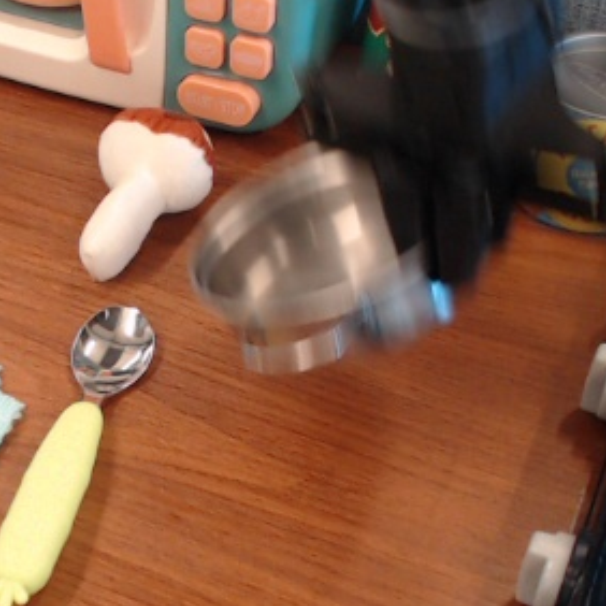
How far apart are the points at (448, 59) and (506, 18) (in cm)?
1.9
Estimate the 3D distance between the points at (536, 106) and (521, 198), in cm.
2.6
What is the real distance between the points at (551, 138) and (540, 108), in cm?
1.2
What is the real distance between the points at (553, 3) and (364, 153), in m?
0.069
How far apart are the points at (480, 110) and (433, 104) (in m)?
0.013
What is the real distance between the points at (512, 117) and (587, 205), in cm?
3.2
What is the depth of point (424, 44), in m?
0.340
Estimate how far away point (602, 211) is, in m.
0.358
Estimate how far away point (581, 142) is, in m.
0.351
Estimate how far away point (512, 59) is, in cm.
35.1
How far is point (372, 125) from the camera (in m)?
0.397
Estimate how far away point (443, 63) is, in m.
0.341
